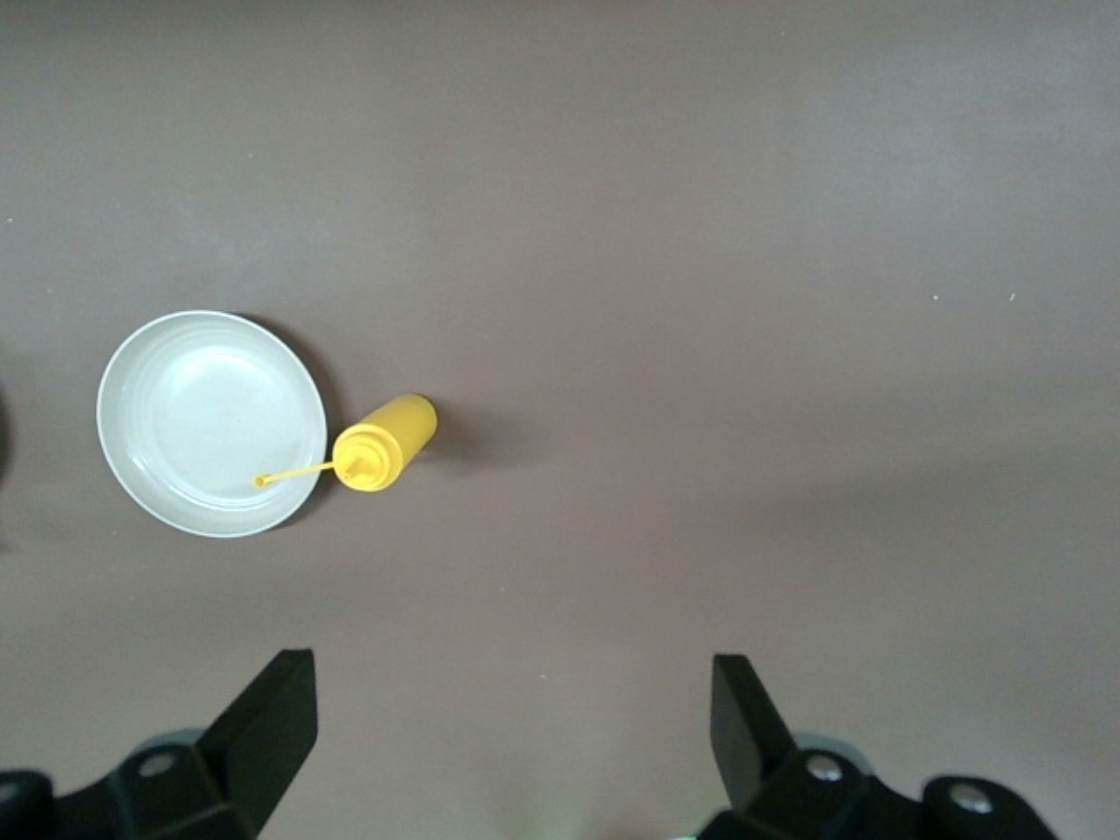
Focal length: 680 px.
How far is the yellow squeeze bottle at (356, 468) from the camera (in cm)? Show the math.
Real size ≈ 4.1 cm
Edge pixels: (339, 438), (370, 491)
Size in pixels = √((370 - 339)² + (491 - 438)²) = 61 px
Distance = focal length · real size / size in pixels = 680 · 4.1 / 61 = 45.7 cm
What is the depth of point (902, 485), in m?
0.60
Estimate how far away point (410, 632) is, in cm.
63.8
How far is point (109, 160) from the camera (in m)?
0.56
